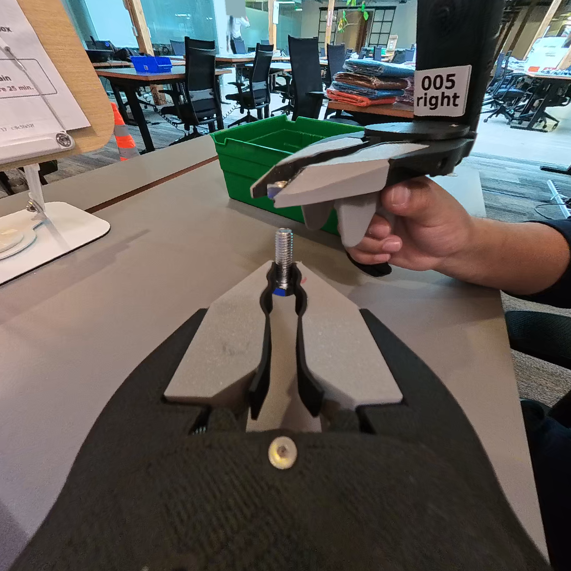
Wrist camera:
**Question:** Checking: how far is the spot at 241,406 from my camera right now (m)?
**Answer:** 0.071 m

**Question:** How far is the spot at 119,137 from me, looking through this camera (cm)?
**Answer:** 152.0 cm

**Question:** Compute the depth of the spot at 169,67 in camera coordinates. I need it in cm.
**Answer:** 232.4 cm

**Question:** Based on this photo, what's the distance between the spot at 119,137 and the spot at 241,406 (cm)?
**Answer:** 203.1 cm

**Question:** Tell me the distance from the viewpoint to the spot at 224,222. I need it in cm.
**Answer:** 38.1 cm

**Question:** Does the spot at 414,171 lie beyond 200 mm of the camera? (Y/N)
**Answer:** N

